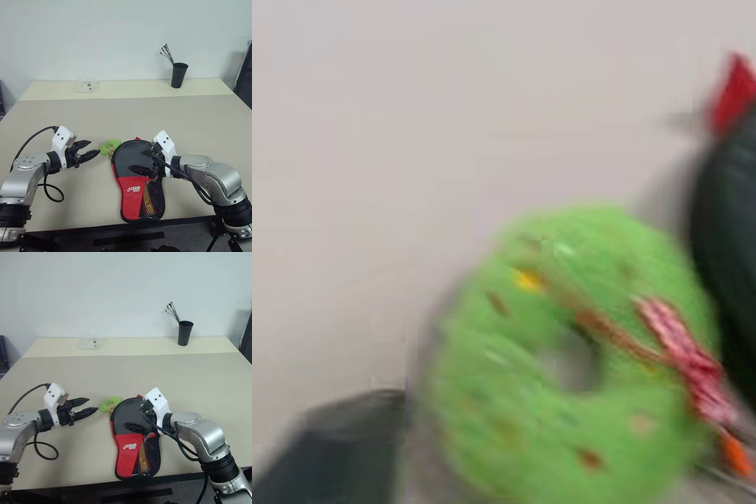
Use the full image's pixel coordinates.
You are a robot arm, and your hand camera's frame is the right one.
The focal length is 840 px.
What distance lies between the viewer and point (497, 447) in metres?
0.157

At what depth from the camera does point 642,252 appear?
0.613 ft

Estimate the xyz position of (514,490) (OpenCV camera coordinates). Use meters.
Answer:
(0.002, 0.045, 0.153)

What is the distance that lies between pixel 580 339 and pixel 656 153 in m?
0.076

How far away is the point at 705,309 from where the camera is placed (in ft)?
0.587

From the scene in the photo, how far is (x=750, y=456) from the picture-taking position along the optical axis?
0.164 metres

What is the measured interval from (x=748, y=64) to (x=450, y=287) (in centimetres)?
11.2

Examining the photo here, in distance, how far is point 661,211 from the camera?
0.732 ft

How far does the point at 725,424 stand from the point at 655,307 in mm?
29

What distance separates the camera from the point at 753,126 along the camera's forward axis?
0.219m

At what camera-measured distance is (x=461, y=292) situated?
0.205 m

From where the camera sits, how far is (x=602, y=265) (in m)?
0.186

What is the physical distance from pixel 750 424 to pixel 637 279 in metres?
0.039

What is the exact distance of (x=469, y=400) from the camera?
0.166 metres

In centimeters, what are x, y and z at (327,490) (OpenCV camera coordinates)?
(-1.6, 2.2, 7.6)

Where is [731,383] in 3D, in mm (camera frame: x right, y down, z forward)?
(49, 28, 176)
